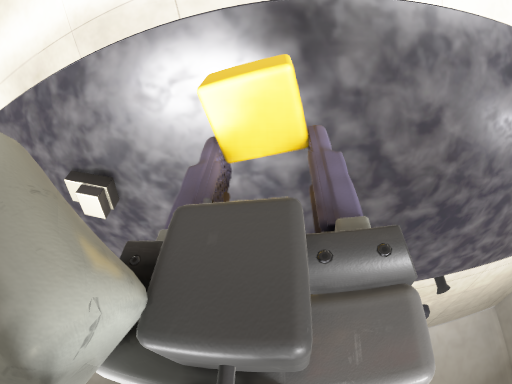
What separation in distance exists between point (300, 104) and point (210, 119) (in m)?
0.047

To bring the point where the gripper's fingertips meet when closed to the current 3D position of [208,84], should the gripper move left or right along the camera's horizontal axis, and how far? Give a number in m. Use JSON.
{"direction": "left", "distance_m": 0.031}

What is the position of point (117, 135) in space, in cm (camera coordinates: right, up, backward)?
(-18.6, 7.6, -29.9)

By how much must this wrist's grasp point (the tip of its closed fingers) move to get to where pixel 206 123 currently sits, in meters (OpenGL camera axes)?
(-0.065, 0.054, -0.130)

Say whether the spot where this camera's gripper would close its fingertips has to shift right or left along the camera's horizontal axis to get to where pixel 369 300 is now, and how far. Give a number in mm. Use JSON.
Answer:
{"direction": "right", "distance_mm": 21}

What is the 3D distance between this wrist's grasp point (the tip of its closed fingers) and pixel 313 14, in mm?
155

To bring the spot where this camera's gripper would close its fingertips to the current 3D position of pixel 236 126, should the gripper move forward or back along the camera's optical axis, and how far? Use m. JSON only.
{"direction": "back", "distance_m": 0.026}

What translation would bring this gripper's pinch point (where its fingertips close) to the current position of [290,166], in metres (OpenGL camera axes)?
(0.037, 0.006, -0.166)

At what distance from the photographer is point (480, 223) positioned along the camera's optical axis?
14.99 inches

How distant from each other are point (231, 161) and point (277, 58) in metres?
0.064

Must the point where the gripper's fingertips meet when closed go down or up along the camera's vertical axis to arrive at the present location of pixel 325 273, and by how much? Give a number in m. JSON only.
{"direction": "down", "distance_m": 0.048}

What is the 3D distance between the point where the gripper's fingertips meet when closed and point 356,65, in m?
0.160

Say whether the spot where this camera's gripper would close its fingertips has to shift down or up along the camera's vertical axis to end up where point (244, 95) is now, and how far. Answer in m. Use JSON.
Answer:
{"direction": "up", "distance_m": 0.021}

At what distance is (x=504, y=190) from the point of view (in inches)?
12.48

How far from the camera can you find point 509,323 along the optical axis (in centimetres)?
296.3

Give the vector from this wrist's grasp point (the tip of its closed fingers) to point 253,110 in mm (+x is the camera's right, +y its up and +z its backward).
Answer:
(-8, 14, 33)

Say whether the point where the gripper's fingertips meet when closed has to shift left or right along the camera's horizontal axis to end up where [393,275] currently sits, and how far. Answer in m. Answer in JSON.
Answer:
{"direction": "right", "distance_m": 0.030}

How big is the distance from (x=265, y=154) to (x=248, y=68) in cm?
4.9

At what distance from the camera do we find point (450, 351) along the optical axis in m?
3.388

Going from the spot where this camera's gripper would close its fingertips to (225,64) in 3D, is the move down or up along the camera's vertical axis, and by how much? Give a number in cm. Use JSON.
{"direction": "up", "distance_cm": 10.5}
